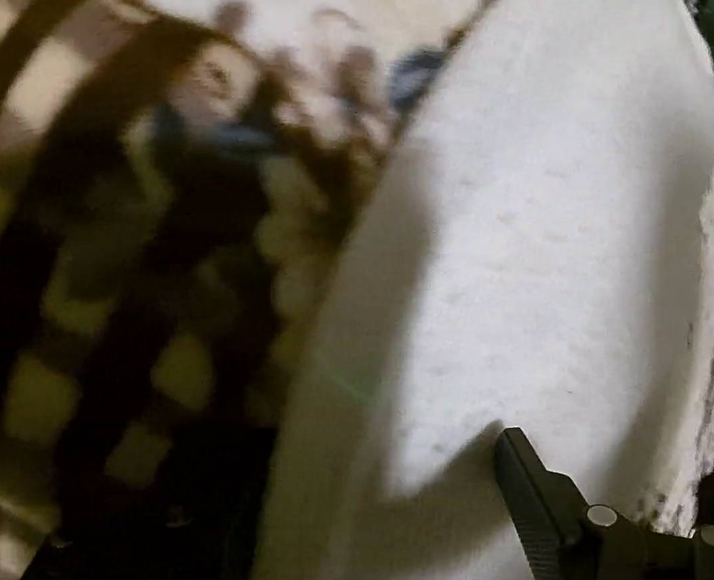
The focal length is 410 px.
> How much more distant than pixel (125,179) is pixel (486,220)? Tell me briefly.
How much farther pixel (486,220) is than pixel (125,179) from the camera: 4.9 cm.
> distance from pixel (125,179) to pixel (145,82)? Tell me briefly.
As the crow flies, pixel (125,179) to pixel (145,82) is 2.4 cm.
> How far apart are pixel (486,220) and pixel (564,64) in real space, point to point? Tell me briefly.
The distance separating pixel (486,220) and pixel (564,64) is roughly 10.1 cm.
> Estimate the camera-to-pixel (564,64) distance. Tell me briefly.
The camera sees pixel (564,64) at a depth of 15.3 cm.
